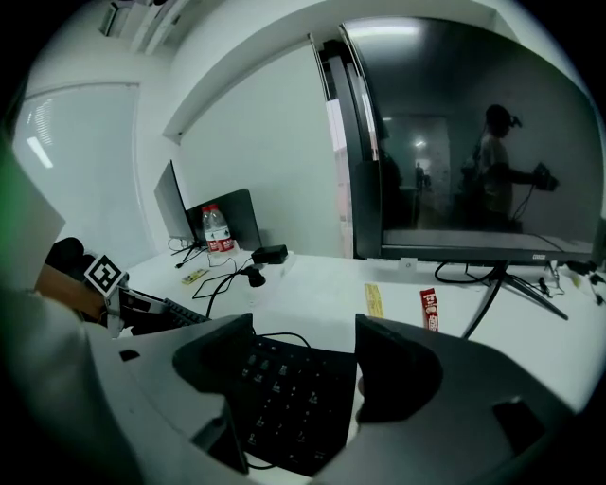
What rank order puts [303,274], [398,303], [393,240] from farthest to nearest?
[303,274]
[398,303]
[393,240]

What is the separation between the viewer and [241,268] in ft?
1.44

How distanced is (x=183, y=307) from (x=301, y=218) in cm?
53.7

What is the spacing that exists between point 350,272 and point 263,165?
2.006ft

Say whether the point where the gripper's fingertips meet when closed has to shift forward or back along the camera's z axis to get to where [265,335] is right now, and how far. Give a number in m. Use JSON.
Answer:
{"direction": "forward", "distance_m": 0.094}

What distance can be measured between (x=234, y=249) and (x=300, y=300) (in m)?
0.41

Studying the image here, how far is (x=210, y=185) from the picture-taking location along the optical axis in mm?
834

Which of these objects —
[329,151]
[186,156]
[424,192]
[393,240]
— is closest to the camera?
[424,192]

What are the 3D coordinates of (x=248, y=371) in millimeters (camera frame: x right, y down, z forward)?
(-61, 145, 127)

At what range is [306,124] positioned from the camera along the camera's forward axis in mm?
473

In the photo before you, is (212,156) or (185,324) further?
(212,156)

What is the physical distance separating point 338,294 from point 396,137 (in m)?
0.27

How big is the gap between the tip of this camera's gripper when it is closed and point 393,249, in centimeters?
15.9

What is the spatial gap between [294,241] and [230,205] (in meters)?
0.34

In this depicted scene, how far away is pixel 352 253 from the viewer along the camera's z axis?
0.68 metres

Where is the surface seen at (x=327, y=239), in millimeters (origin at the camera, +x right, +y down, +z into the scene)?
(112, -28, 623)

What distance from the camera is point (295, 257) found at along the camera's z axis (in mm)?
451

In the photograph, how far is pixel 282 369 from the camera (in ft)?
0.42

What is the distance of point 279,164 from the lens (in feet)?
1.92

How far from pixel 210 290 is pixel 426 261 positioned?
570mm

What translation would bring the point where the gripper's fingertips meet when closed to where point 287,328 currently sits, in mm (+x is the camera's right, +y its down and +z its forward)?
(-16, 80, 103)

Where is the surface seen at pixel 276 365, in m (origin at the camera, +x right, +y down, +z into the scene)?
(-0.030, 0.138, 0.135)

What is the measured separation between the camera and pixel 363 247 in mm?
347

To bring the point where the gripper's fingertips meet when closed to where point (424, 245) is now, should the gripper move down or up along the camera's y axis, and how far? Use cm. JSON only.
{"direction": "up", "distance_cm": 5.3}

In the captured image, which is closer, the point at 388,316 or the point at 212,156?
the point at 388,316

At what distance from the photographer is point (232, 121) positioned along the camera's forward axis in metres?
0.59

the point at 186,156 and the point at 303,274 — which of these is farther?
the point at 186,156
